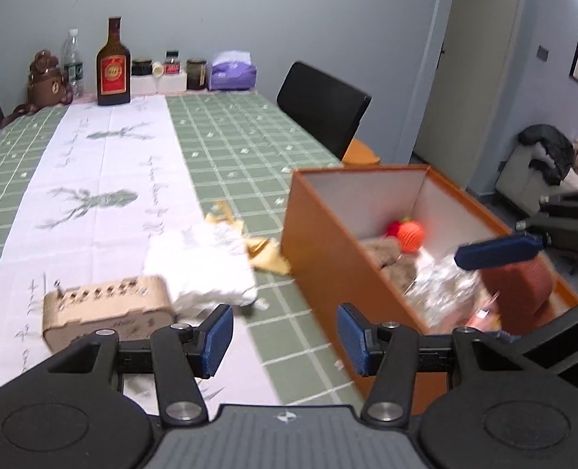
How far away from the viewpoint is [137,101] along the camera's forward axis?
2.825ft

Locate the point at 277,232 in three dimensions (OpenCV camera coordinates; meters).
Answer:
(-0.015, -0.003, 0.472)

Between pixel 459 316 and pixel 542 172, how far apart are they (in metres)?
2.408

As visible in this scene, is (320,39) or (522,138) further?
(522,138)

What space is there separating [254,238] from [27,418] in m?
0.407

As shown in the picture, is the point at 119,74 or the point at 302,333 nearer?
the point at 302,333

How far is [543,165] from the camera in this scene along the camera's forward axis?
1929 millimetres

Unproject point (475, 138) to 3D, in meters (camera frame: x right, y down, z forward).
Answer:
(1.414, -0.726, 2.261)

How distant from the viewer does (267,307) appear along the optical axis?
362mm

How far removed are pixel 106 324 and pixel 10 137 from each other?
72.5 centimetres

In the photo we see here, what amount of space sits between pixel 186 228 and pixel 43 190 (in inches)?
11.72

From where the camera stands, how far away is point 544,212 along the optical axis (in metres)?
0.161

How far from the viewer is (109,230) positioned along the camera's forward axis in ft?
1.369

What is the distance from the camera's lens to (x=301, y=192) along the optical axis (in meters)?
0.354

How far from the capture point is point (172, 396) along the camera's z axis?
0.065 m

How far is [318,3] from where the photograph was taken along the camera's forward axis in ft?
3.363

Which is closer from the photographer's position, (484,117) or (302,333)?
(302,333)

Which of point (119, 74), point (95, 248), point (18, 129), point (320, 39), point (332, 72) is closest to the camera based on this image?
point (95, 248)

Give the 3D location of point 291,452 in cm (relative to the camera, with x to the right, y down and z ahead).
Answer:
(0.0, 3.7, 5.0)

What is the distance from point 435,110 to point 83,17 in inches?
103.81

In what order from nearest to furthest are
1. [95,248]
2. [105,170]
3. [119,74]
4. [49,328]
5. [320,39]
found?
1. [49,328]
2. [95,248]
3. [105,170]
4. [119,74]
5. [320,39]

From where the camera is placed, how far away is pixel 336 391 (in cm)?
29.1

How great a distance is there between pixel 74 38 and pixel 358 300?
3.489ft
